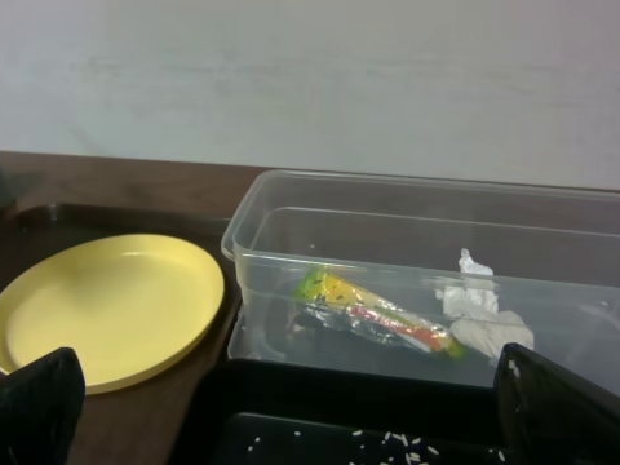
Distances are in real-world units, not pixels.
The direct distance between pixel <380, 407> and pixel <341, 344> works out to 6 cm.
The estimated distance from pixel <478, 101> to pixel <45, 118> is 63 cm.
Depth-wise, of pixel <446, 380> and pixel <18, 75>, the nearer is pixel <446, 380>.
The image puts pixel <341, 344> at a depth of 30 cm.
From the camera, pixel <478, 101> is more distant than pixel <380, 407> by 29 cm.
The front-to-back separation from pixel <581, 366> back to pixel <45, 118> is 35 cm.
